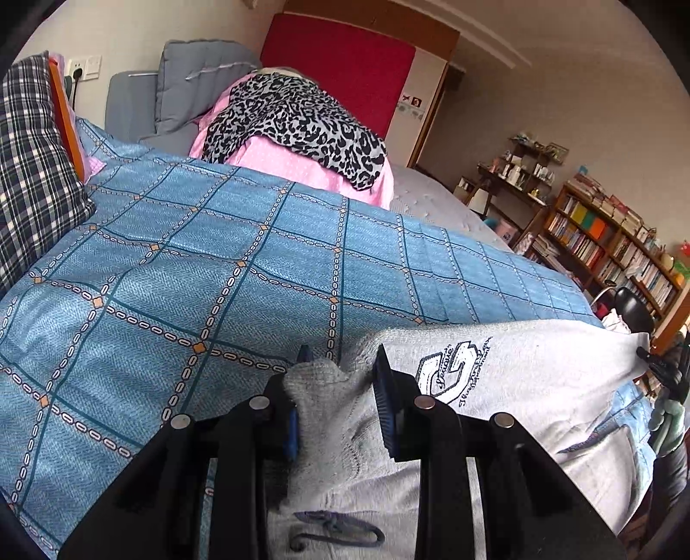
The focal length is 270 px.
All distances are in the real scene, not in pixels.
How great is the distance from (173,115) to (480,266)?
1256 millimetres

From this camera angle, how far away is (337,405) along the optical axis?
4.57 inches

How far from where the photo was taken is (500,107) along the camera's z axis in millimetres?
2861

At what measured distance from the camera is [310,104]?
0.88 metres

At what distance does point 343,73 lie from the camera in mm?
2477

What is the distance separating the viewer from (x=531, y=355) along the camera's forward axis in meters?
0.21

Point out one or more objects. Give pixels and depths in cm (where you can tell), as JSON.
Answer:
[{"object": "drawstring", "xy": [337, 530]}, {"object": "plaid cushion", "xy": [30, 172]}, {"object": "leopard-print cloth", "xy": [298, 125], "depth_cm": 80.6}, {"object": "blue checked bedspread", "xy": [216, 259], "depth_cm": 32.2}]

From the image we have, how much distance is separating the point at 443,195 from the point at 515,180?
4.413ft

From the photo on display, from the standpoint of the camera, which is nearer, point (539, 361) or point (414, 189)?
point (539, 361)

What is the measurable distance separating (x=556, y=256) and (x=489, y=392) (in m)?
2.77

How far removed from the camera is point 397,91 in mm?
2649

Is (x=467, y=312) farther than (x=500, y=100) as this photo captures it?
No

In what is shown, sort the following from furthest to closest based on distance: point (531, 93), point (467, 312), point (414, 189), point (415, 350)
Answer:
point (531, 93) → point (414, 189) → point (467, 312) → point (415, 350)

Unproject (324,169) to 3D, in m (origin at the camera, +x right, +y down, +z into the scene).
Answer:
(-0.059, -0.400, 0.863)

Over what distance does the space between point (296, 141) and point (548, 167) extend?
3.04m

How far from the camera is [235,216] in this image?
1.392ft

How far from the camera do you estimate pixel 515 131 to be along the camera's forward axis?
8.576ft

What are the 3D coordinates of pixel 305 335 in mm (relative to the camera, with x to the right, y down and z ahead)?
(-41, 56, 290)
